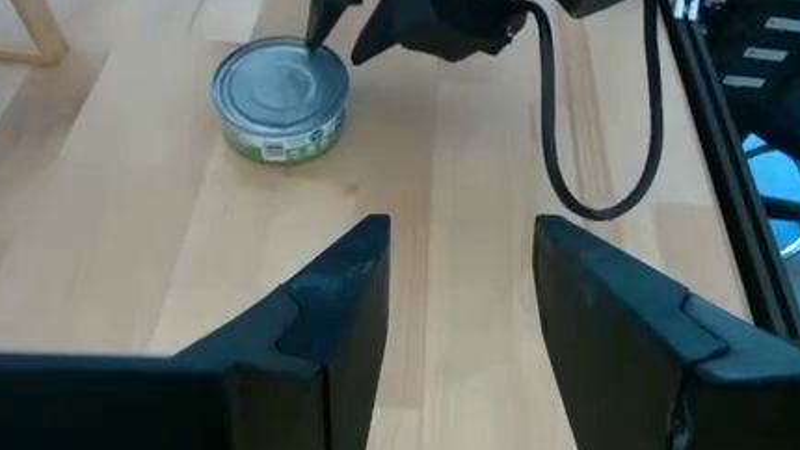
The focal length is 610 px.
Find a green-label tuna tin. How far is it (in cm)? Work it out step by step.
Pixel: (281, 82)
Opposite edges: (214, 100), (343, 100)
Size in pixels = 343 - 214 = 129 px
True size ≈ 7.8 cm
Depth = focal length · true size / size in pixels = 610 · 7.8 / 129 = 36.9 cm
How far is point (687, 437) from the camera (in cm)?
6.2
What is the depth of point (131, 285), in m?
0.323
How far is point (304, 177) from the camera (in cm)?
37.4
